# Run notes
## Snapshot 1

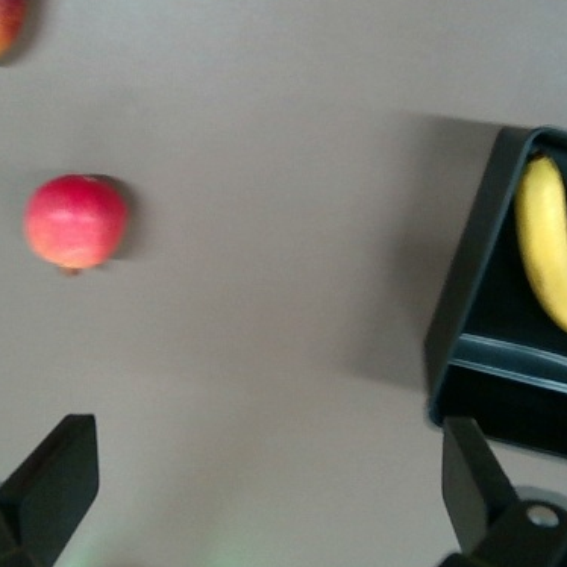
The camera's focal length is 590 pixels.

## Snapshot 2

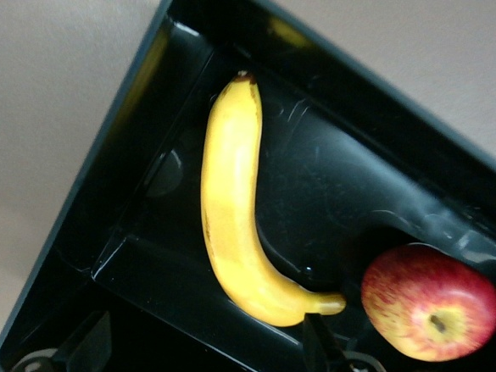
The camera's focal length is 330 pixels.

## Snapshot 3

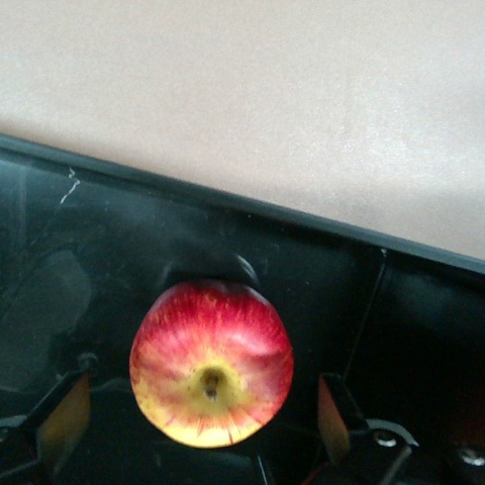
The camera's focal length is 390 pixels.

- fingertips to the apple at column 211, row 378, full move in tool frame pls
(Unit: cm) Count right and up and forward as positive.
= +0.3, +0.7, +0.1
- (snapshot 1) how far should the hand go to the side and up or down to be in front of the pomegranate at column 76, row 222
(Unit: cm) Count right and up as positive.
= -17.3, +3.9
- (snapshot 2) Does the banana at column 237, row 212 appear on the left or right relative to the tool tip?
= right
